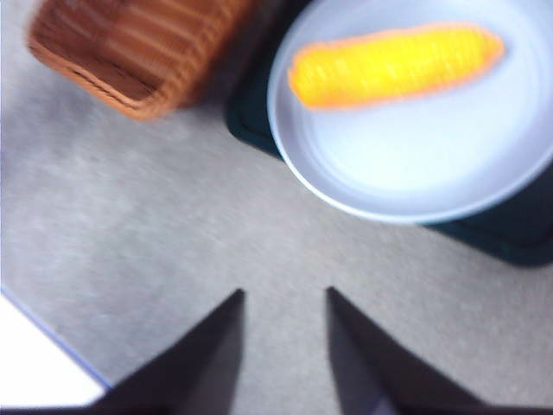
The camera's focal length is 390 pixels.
Query: If I wanted my jaws lined up with the brown wicker basket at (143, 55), how far would I slide sideways? Measure in mm.
Result: Left: 134 millimeters
Query: If I wanted my jaws lined up with the black tray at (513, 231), how far would I slide sideways? Measure in mm.
Result: Right: 145 millimeters
Query: If I wanted my jaws lined up with the corn, how far would I slide sideways? Measure in mm.
Result: Right: 70 millimeters
Query: What's the distance to the black tray from the camera position? Measure in mm.
Result: 248 millimeters
Query: Is the brown wicker basket still farther away than 170 millimeters along the line the tool tip is pointing?
Result: Yes
Query: Still short of the corn after the jaws advance 300 millimeters straight ahead?
Result: No
